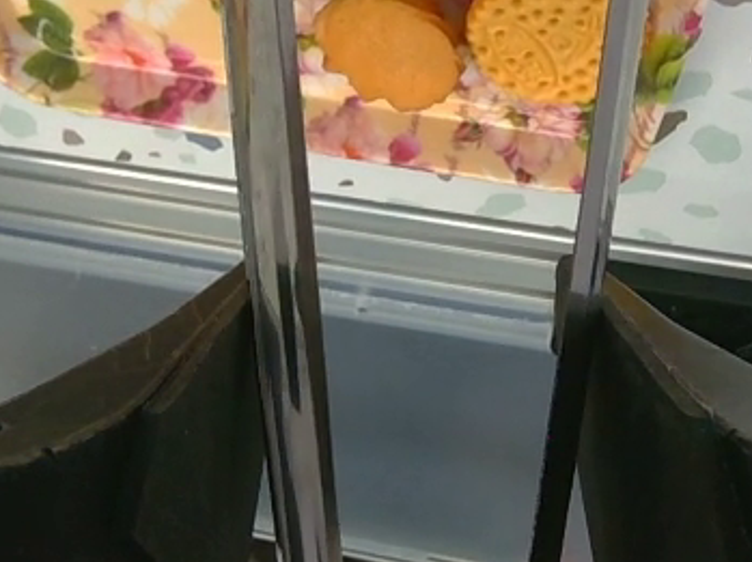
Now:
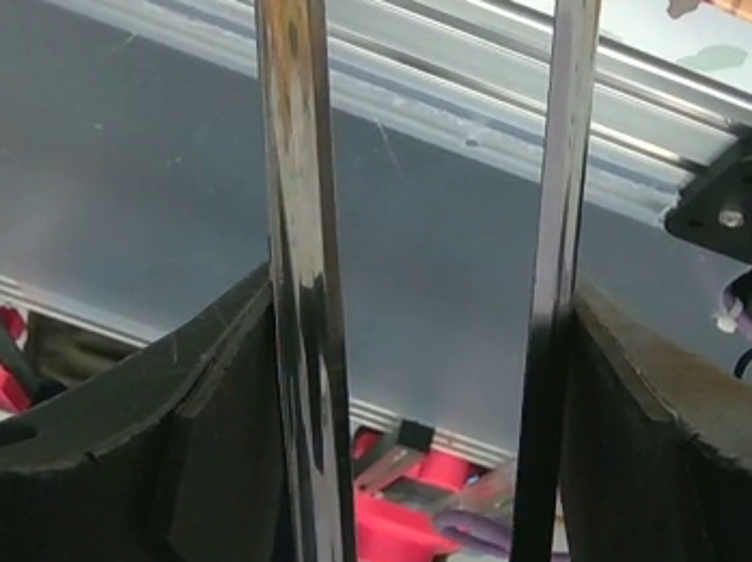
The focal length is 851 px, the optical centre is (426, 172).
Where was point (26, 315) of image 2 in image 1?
hidden
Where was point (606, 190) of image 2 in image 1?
[493, 329]
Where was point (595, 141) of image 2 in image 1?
[456, 289]
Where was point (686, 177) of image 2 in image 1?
[548, 305]
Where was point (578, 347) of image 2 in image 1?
on the gripper
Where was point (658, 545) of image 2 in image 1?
on the gripper
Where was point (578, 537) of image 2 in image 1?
on the gripper
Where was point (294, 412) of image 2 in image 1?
on the gripper
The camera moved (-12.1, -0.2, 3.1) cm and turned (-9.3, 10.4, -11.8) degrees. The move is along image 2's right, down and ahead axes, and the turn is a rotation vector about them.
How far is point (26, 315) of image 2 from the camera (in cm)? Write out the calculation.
Match in image 1: hidden, so can't triangulate
Depth ≈ 92.4 cm
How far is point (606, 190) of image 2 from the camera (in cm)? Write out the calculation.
Match in image 1: (493, 329)
Lens distortion: small
With the camera's turn undone = (493, 329) rotated by (9.3, -10.4, 11.8) degrees = (320, 185)
Shift in x = 320 - 606 = -286 px
Pixels from centre = 320 - 426 = -106 px
Depth = (focal length × move right - pixels from centre × move ahead) / shift = (851 × (-12.1) - (-106) × 3.1) / (-286) = (-10297.1 - (-328.6)) / (-286) = -9968.5 / (-286) = 34.9 cm
